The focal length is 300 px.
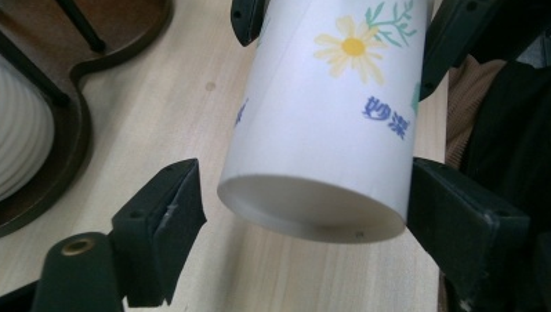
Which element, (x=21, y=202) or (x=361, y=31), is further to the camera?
(x=21, y=202)

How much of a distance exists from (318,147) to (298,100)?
0.013 meters

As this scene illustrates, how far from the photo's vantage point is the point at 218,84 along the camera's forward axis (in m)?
0.183

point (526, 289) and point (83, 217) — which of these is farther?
point (83, 217)

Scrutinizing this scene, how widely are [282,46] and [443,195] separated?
0.189 ft

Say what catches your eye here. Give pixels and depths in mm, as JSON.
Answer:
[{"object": "daisy-printed paper cup", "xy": [330, 108], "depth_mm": 71}]

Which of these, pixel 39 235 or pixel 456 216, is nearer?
pixel 456 216

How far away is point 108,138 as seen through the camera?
6.43 inches

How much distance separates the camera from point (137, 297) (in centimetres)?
6.7

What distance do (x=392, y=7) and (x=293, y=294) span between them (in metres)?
0.130

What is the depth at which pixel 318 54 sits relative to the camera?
75mm

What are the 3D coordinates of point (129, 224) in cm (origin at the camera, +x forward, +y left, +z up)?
(6.3, 3.1, -1.4)

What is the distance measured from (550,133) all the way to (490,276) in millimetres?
230

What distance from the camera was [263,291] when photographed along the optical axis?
0.482 ft

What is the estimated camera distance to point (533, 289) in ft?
0.197

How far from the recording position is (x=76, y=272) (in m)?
0.055

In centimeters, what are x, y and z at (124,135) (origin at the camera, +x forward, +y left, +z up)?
(16.5, 8.3, 1.1)

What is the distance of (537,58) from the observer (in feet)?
3.909
